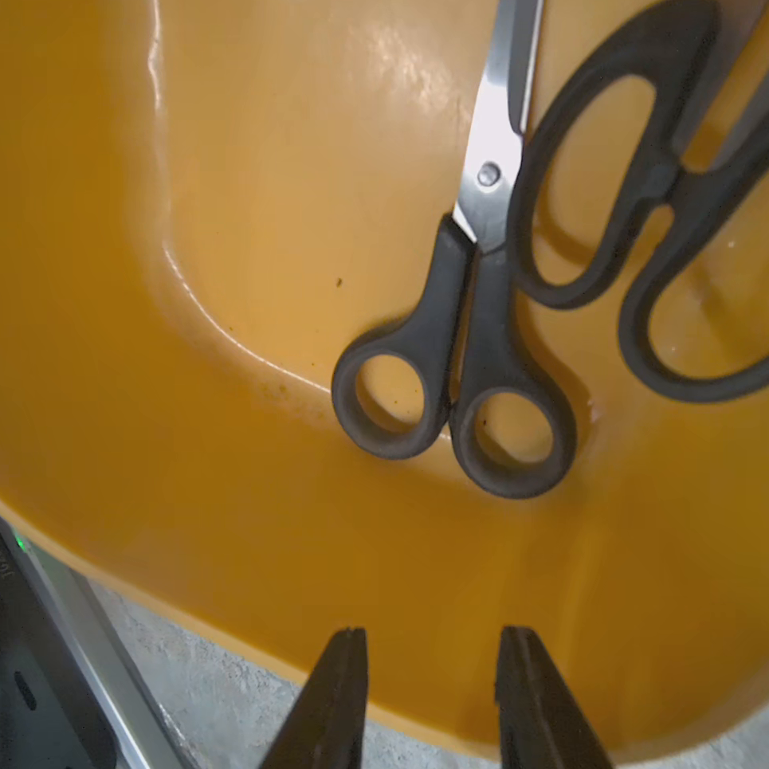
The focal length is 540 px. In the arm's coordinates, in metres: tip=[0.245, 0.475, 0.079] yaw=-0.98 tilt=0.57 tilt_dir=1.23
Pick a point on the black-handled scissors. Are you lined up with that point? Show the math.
Black-handled scissors: pixel (500, 369)
Spot straight below the gripper: (488, 569)
Error right in the image ≈ 0.001 m
Error up in the image ≈ 0.043 m
Image right, in the arm's axes = (cos(yaw), sin(yaw)) = (cos(-0.98), sin(-0.98)) = (0.557, -0.830)
Image up, in the arm's axes = (-sin(yaw), cos(yaw)) = (0.830, 0.557)
Move = error right * image right + error up * image up = 0.001 * (0.557, -0.830) + 0.043 * (0.830, 0.557) = (0.036, 0.023) m
Target = tip + move = (0.245, 0.475) + (0.036, 0.023) = (0.281, 0.498) m
Length of the move = sqrt(0.036^2 + 0.023^2) = 0.043 m
Lined up (within 0.02 m)? 0.043 >= 0.02, so no
